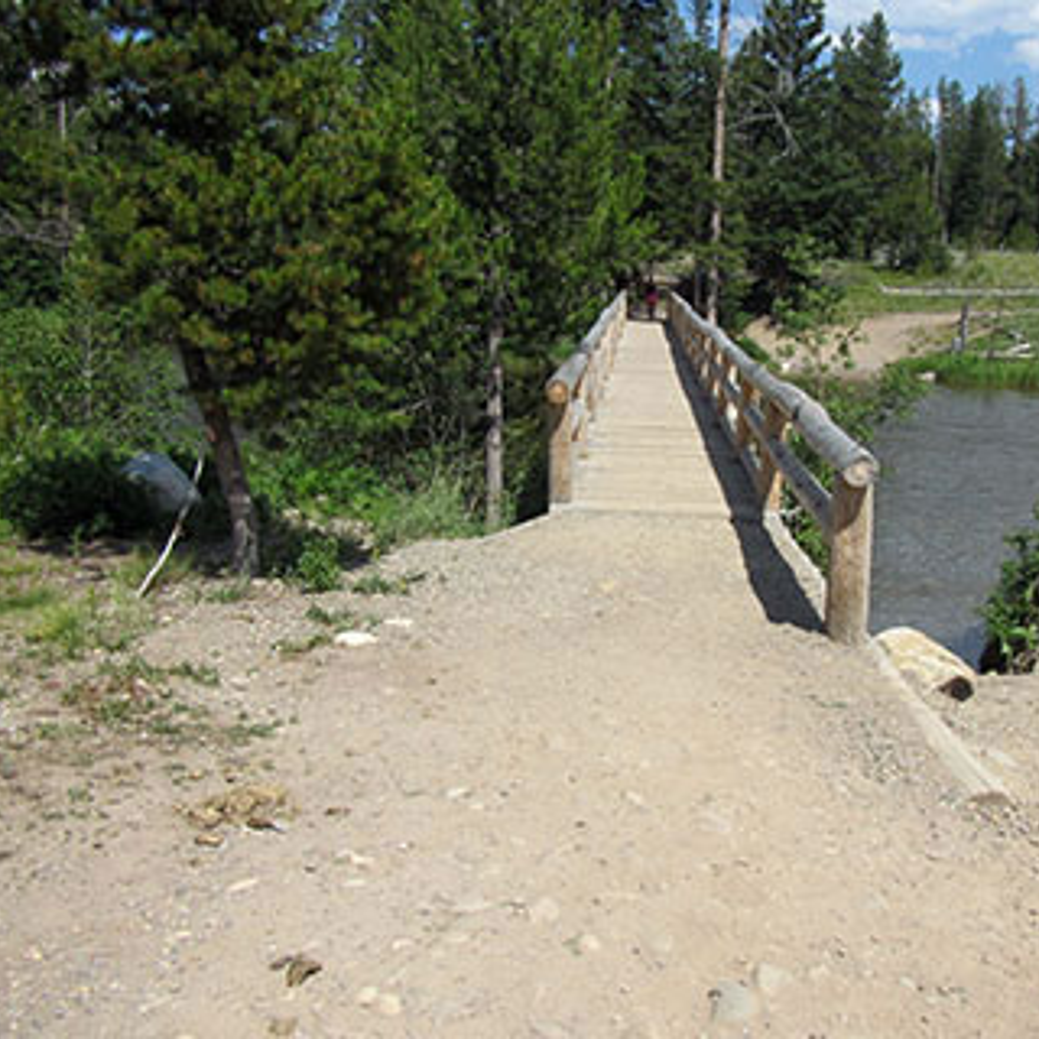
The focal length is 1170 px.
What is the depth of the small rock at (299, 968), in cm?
318.6
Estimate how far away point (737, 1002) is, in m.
3.246
